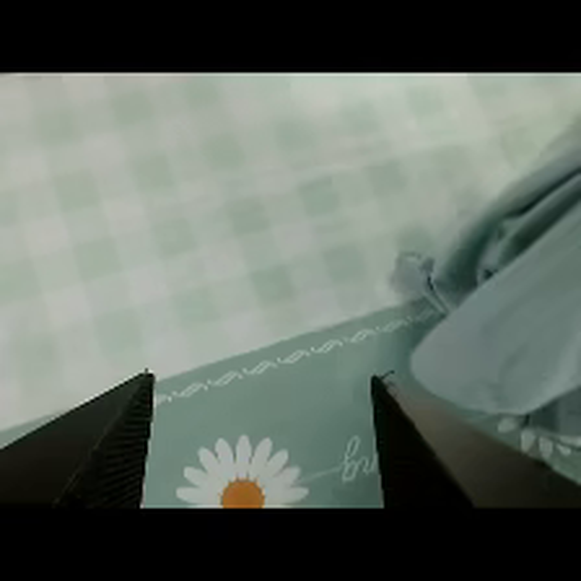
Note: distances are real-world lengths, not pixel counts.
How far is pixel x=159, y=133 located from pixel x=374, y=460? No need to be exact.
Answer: About 40 centimetres
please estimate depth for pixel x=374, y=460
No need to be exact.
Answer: About 58 centimetres
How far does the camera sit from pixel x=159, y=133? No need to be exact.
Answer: About 65 centimetres
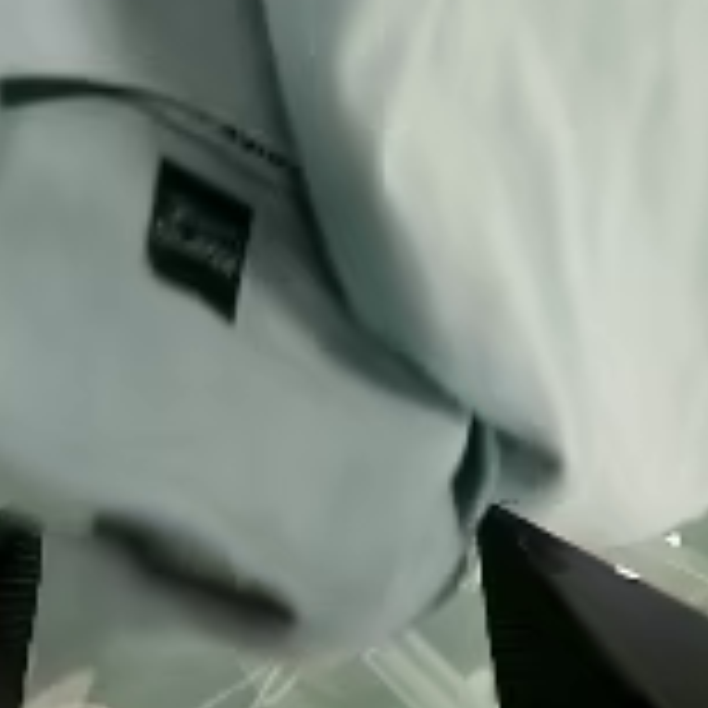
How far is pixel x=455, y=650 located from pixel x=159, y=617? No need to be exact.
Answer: About 13 centimetres
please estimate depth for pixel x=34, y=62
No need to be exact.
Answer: About 14 centimetres
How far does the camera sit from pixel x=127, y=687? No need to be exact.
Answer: About 22 centimetres
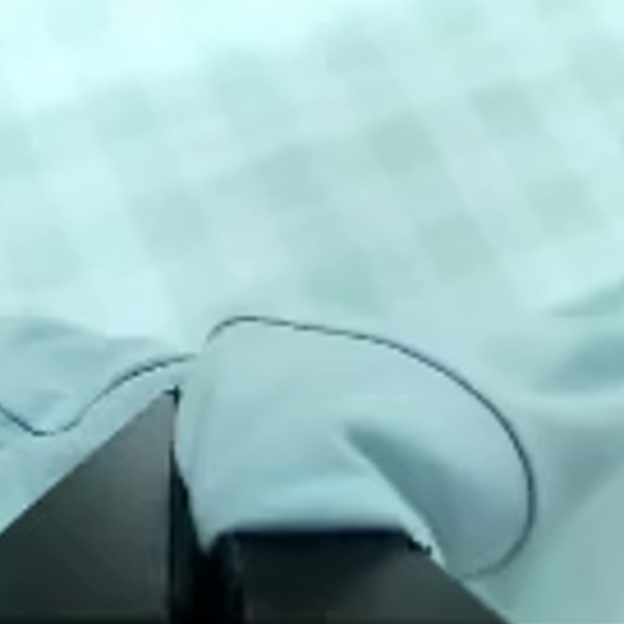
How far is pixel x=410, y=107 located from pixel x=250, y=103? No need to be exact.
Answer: About 10 centimetres
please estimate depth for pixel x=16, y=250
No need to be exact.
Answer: About 61 centimetres
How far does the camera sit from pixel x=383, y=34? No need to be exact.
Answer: About 72 centimetres
